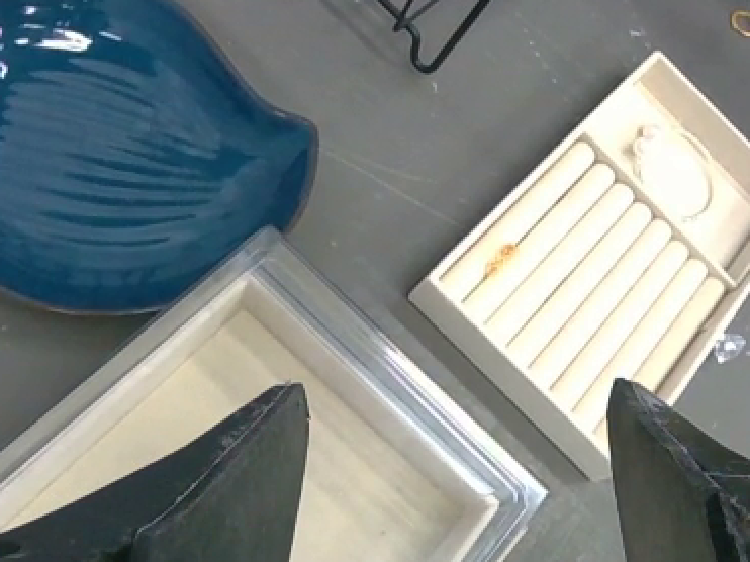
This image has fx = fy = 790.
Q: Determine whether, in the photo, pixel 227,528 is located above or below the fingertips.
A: below
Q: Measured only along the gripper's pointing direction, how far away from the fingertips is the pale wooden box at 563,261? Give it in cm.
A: 20.6 cm
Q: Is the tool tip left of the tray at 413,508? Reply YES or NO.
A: NO
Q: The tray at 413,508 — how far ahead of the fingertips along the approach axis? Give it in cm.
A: 5.9 cm
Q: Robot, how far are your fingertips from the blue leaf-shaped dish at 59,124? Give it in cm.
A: 28.1 cm
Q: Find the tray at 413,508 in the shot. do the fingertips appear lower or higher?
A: higher
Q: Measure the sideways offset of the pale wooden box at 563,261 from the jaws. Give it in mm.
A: 57 mm right
